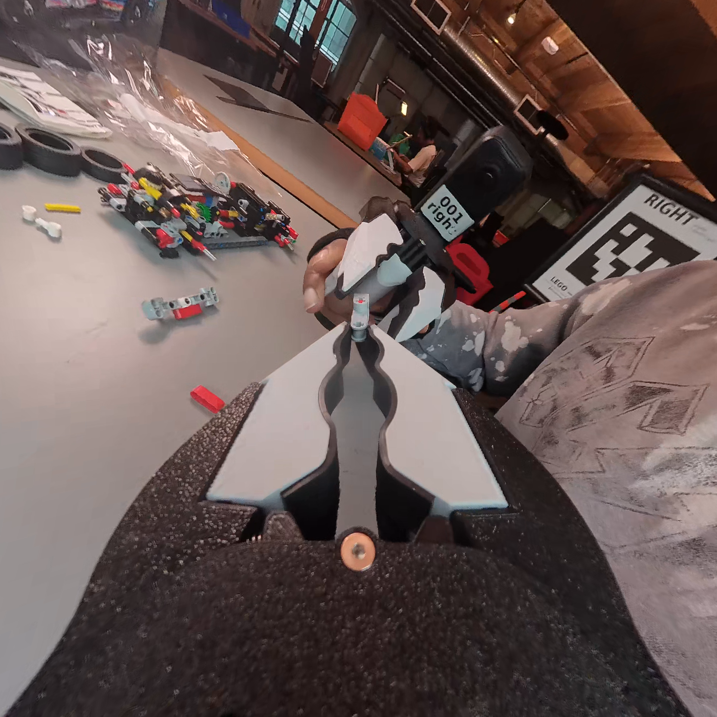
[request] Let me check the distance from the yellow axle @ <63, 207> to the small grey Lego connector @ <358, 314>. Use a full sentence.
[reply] The distance separating the yellow axle @ <63, 207> and the small grey Lego connector @ <358, 314> is roughly 29.9 cm.
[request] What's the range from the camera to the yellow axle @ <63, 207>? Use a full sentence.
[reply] Along the camera's viewing axis, the yellow axle @ <63, 207> is 25.7 cm out.
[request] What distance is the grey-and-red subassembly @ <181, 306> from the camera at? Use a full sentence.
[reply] The camera sees the grey-and-red subassembly @ <181, 306> at a depth of 24.9 cm.
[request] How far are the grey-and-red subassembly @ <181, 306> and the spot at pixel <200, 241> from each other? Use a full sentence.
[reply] Taking depth into account, the grey-and-red subassembly @ <181, 306> and the spot at pixel <200, 241> are 10.2 cm apart.
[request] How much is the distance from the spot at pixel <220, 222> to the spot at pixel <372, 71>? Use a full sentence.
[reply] The actual distance between the spot at pixel <220, 222> and the spot at pixel <372, 71> is close to 633.3 cm.
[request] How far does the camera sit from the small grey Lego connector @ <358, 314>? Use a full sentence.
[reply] The distance from the camera to the small grey Lego connector @ <358, 314> is 13.9 cm.
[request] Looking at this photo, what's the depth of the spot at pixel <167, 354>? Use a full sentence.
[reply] From the lens, the spot at pixel <167, 354> is about 22.6 cm away.
